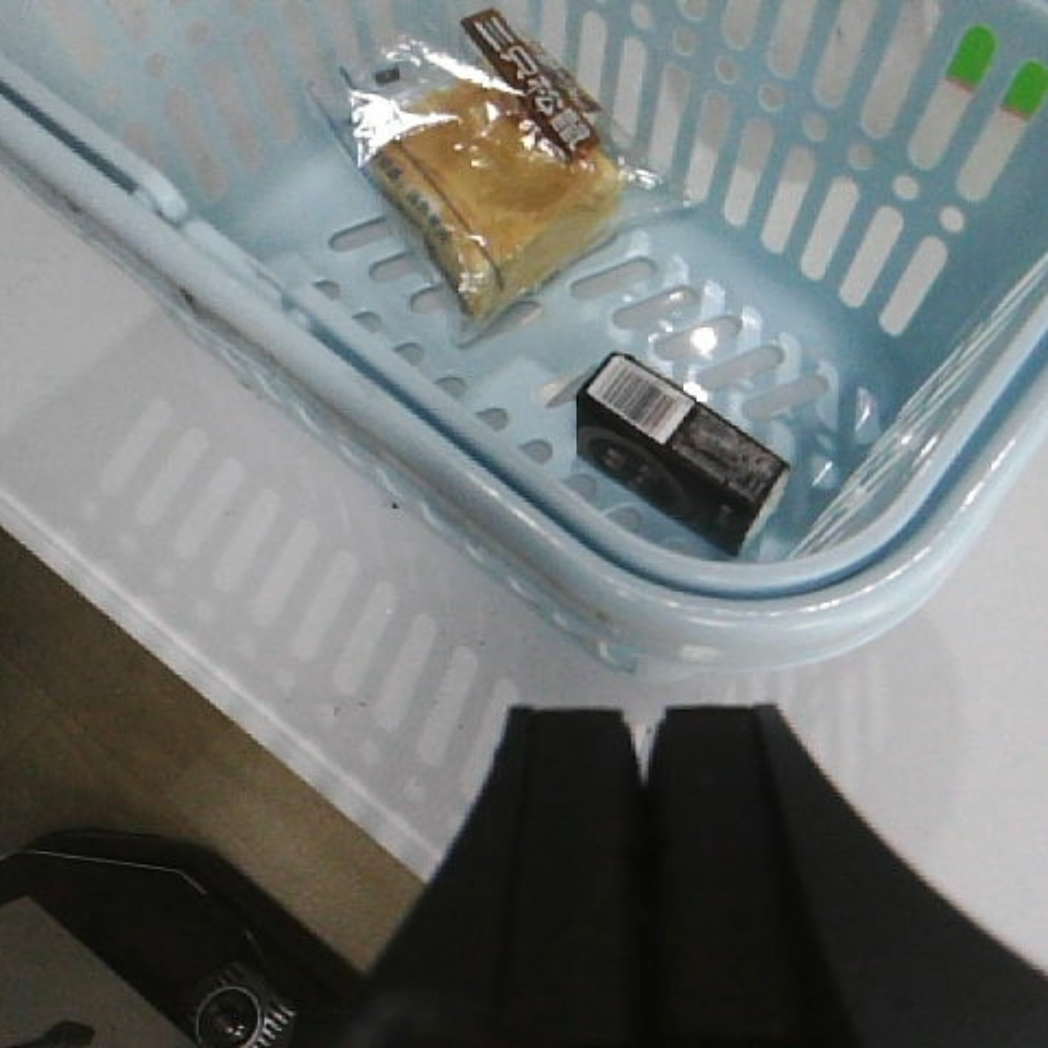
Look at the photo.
the tissue @ (680, 453) ↔ the bread @ (496, 177) distance:
13.1 cm
the tissue length estimate:
7.5 cm
the bread depth from viewpoint:
39.9 cm
